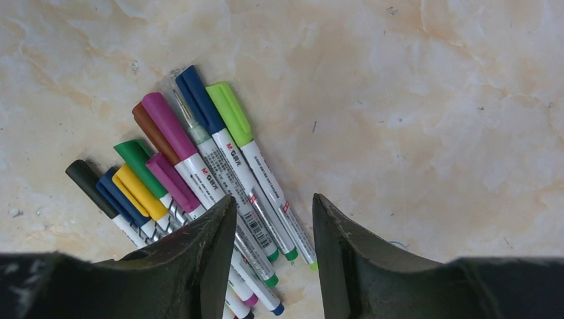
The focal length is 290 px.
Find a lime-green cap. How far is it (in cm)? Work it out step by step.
Location: (228, 106)
Opposite edges: (215, 83), (247, 143)
Size in pixels = √((247 − 215)² + (143 − 83)²) = 68 px
Actual size ≈ 3.9 cm
Depth = focal length × actual size / size in pixels = 290 × 3.9 / 68 = 16.6 cm
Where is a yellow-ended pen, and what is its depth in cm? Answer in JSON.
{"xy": [149, 206], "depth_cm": 18.1}
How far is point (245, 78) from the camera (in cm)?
17.6
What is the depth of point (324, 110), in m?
0.18
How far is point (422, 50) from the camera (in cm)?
17.7
